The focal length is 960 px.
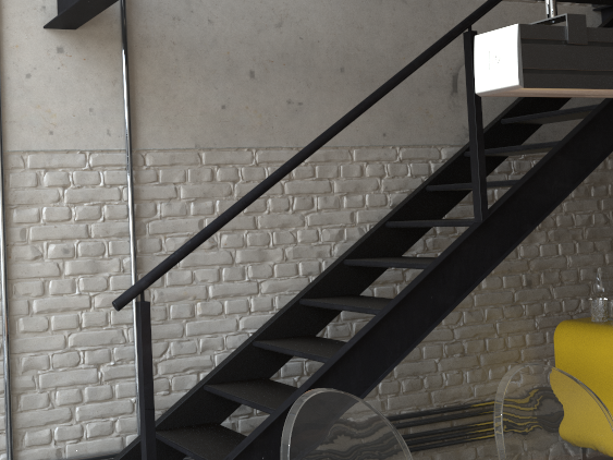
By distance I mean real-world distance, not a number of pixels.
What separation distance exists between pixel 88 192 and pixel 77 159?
150mm

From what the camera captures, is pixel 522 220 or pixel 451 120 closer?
pixel 522 220

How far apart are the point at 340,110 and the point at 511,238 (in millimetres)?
1137

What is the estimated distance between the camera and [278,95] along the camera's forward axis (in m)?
4.61

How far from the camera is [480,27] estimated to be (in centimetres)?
522

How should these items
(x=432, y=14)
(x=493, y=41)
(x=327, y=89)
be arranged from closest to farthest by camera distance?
(x=493, y=41)
(x=327, y=89)
(x=432, y=14)

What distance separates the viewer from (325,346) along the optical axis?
4.05 metres

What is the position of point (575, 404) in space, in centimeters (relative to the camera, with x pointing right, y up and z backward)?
(76, -50, -288)

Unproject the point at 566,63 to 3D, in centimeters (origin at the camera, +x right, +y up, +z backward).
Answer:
(48, 31, -184)

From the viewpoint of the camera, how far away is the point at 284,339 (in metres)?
4.30

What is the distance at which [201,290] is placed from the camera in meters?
4.41

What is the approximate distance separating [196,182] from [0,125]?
3.07 feet

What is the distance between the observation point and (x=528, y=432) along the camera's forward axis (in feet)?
9.20

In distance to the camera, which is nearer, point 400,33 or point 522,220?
point 522,220

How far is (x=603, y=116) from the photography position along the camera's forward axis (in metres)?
4.38

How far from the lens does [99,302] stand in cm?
417

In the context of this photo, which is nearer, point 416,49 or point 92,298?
point 92,298

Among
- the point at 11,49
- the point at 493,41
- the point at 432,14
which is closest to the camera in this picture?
the point at 493,41

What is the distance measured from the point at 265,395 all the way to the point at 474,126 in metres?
1.38

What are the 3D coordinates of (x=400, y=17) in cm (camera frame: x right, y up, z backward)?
(48, 109, -496)

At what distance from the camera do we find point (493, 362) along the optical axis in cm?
524

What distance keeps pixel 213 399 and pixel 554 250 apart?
7.38ft

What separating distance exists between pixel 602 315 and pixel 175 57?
8.47 ft
